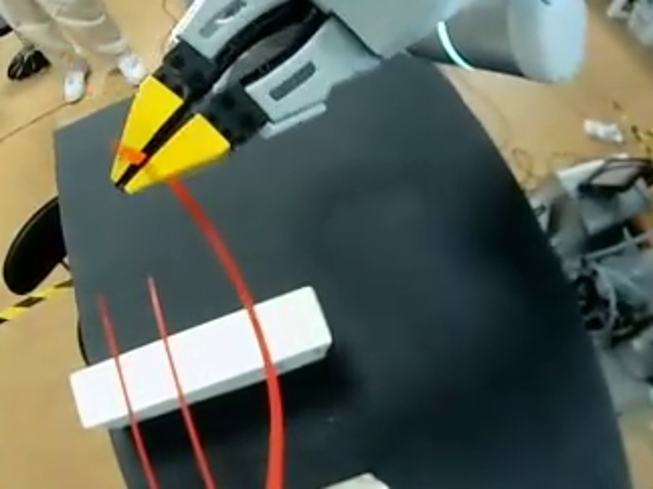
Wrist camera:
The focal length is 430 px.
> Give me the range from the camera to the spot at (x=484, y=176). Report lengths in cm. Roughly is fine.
65
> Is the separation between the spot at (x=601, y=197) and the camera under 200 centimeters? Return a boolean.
True
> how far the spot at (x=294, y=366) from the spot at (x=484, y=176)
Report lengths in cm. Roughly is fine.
42
